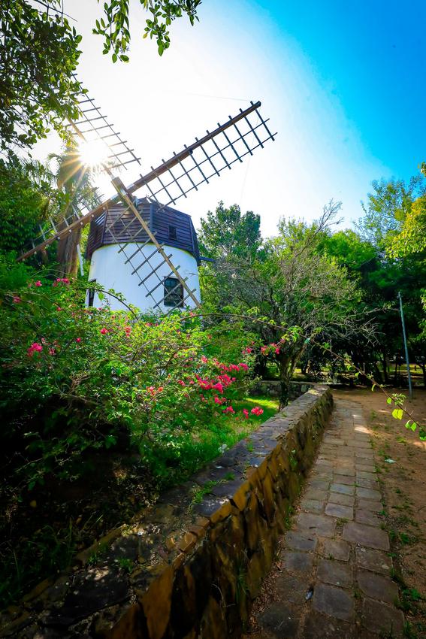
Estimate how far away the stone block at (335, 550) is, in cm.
269.9
